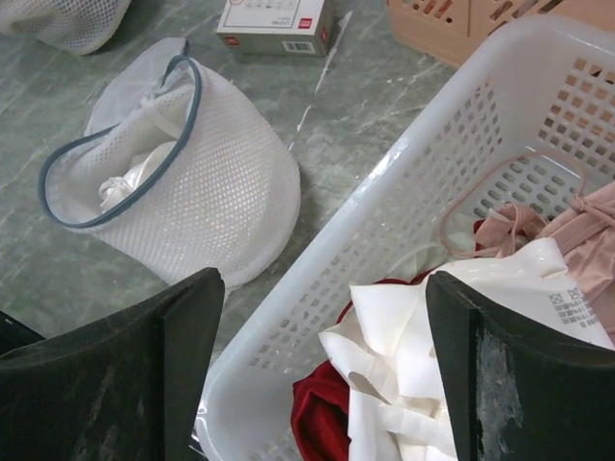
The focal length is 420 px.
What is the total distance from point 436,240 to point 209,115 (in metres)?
0.188

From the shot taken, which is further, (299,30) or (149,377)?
(299,30)

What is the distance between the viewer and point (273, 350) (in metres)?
0.273

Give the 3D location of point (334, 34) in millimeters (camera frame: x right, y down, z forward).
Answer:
(29, -203, 428)

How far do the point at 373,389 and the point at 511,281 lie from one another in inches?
3.94

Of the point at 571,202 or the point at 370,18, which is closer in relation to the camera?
the point at 571,202

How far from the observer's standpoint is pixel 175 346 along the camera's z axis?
0.110m

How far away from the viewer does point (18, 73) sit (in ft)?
1.900

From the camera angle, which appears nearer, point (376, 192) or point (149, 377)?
point (149, 377)

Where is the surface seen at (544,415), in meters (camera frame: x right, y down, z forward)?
(0.036, 0.028, 0.061)

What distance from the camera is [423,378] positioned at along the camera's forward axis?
23.2cm

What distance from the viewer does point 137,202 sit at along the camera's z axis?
0.834 ft

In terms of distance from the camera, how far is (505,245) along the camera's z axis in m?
0.284

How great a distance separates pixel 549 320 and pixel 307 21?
341mm

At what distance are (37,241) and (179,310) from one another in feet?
1.510

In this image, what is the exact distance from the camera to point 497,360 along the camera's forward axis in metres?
0.080

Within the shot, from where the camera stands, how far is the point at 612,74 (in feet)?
0.790
